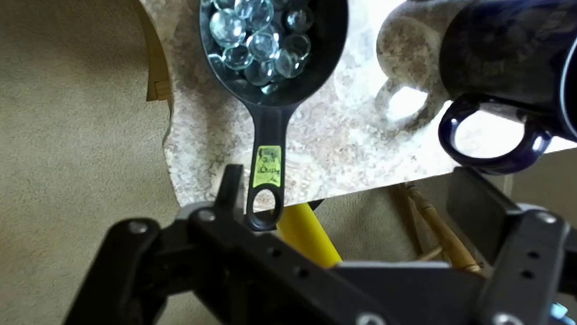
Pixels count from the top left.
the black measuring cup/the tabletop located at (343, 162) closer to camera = the black measuring cup
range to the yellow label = 22.6 centimetres
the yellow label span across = 1.6 centimetres
